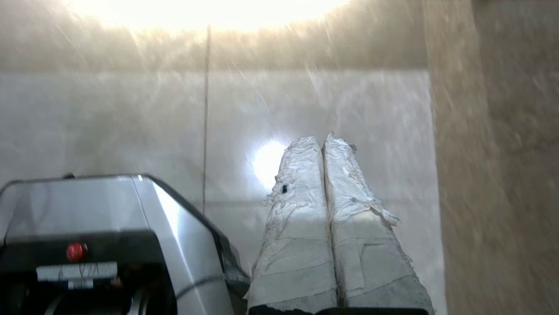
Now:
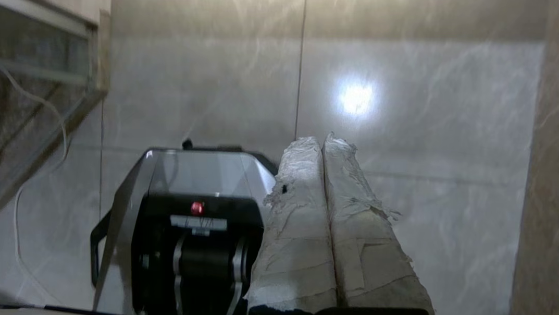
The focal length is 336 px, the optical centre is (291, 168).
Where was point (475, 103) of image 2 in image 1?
[380, 124]
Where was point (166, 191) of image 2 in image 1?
[32, 234]
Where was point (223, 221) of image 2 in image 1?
[112, 265]
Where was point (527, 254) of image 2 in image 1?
[454, 267]
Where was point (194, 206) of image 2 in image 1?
[71, 248]
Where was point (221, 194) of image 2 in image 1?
[110, 230]
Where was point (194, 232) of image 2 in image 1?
[71, 285]
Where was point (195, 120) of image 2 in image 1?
[83, 161]
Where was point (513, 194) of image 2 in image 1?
[430, 209]
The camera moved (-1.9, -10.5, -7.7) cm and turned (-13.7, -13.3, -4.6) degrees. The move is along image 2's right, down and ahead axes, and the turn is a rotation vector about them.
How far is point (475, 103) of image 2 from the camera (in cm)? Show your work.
Match in image 1: (380, 124)
Lens distortion: small
With the camera's turn undone = (380, 124) rotated by (13.7, 13.3, 4.6) degrees = (488, 41)
Parallax in y = 41 - 103 = -62 px
Pixels from centre = 41 - 168 = -127 px
Depth = (focal length * move down - pixels from centre * move ahead) / parallax = (336 * (-10.5) - (-127) * (-7.7)) / (-62) = (-3528 - 977.9) / (-62) = -4505.9 / (-62) = 72.7 cm
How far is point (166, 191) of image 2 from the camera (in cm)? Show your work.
Match in image 1: (32, 234)
Lens distortion: small
With the camera's turn undone = (32, 234) rotated by (13.7, 13.3, 4.6) degrees = (140, 134)
Parallax in y = 134 - 191 = -57 px
Pixels from centre = 134 - 168 = -34 px
Depth = (focal length * move down - pixels from centre * move ahead) / parallax = (336 * (-10.5) - (-34) * (-7.7)) / (-57) = (-3528 - 261.8) / (-57) = -3789.8 / (-57) = 66.5 cm
